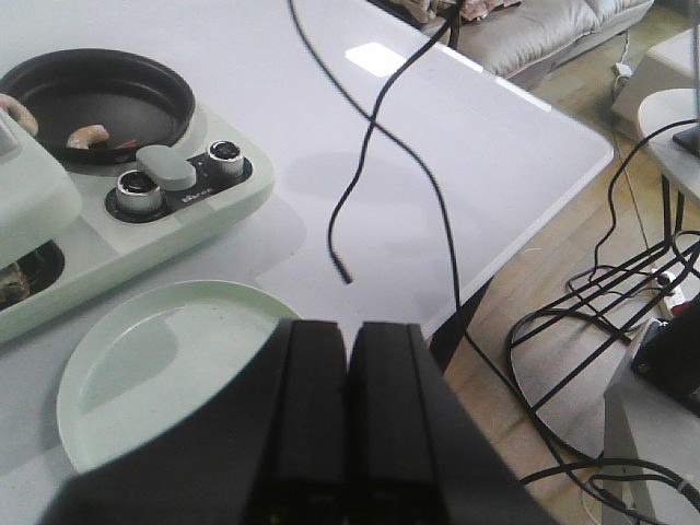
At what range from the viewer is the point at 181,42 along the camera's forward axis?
2.456 ft

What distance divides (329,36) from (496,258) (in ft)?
1.592

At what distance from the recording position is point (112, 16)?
756 mm

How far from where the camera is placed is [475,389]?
1411 mm

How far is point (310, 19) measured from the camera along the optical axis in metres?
0.892

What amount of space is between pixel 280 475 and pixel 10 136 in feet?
1.154

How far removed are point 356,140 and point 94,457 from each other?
0.452m

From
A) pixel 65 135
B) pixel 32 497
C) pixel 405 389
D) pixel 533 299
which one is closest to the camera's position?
pixel 405 389

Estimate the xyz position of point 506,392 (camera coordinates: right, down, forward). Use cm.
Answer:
(41.2, 40.7, 142.6)

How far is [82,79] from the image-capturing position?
1.777 ft

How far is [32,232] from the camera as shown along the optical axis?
33.2 centimetres

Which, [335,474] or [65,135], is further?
[65,135]

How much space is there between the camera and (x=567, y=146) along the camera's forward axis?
77.8 centimetres

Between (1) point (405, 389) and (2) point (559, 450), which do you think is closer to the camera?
(1) point (405, 389)

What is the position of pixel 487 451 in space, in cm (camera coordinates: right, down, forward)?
(1.9, 2.9, 7.5)

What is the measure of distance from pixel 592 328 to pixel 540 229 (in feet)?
3.819

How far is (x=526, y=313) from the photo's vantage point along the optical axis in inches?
64.47

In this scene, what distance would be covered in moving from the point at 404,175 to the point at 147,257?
1.070ft

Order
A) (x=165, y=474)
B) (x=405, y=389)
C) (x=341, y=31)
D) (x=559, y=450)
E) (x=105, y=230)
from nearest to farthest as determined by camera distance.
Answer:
(x=165, y=474)
(x=405, y=389)
(x=105, y=230)
(x=341, y=31)
(x=559, y=450)

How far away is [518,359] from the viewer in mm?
1502

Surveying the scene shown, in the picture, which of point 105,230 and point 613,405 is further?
point 613,405

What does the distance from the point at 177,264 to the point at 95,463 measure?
180 mm

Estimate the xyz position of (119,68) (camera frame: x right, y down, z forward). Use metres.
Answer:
(-0.236, -0.173, 0.552)
